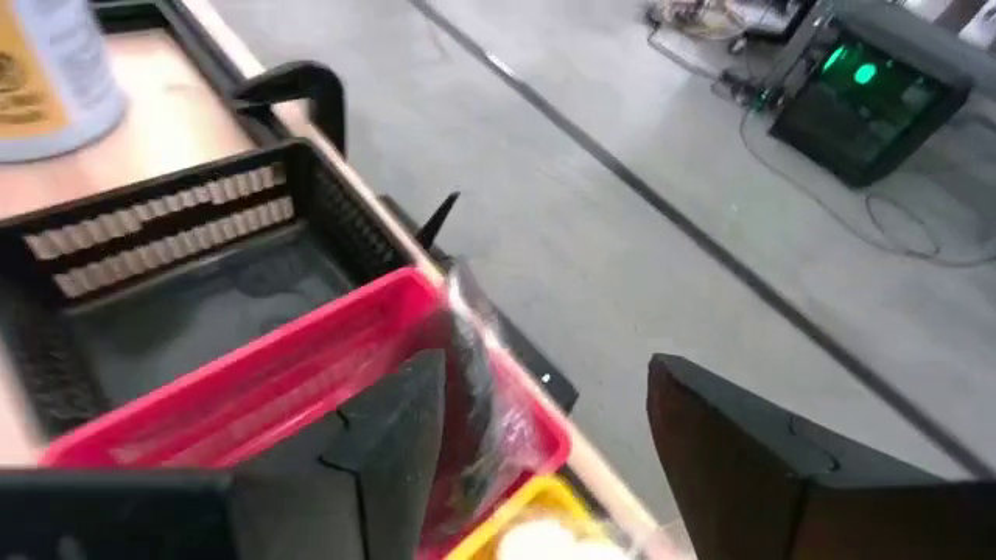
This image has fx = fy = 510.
to point at the red tray @ (296, 388) how must the gripper move in left right and up down
Answer in a sentence. -> Aligning the claw with the red tray @ (296, 388) in the gripper's frame takes 10.3 centimeters left and 7.1 centimeters down.
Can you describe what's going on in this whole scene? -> A gripper with two dark fingers is held over the edge of a light-coloured table with plastic baskets and part of a container on it. Beyond the table is a grey floor with a dark line running across it, and a dark box-shaped device with green lights and cables sits in the background. The picture is rather blurry.
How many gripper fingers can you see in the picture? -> There are two gripper fingers.
